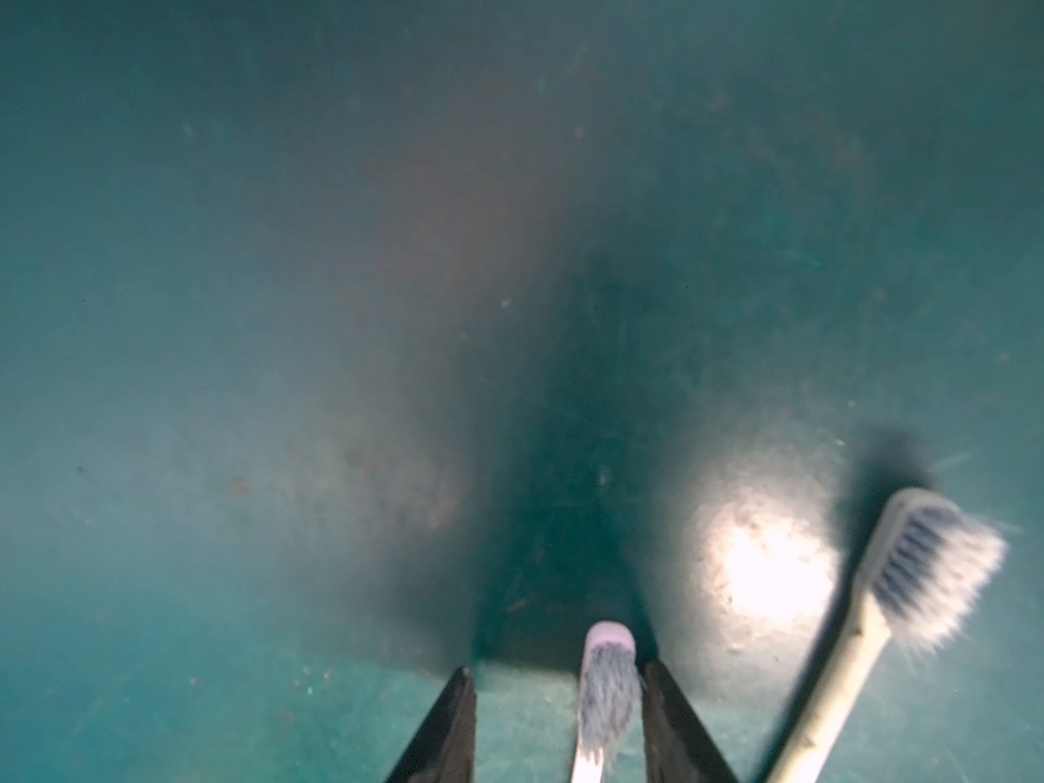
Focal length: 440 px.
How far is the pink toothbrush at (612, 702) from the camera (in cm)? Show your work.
Real size ≈ 1.3 cm
Opposite edges: (577, 700), (640, 705)
Size in pixels = √((640 - 577)² + (705 - 700)²) = 63 px
Depth = focal length · real size / size in pixels = 440 · 1.3 / 63 = 9.1 cm
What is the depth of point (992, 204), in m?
0.062
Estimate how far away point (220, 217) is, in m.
0.073
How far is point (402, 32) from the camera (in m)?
0.063
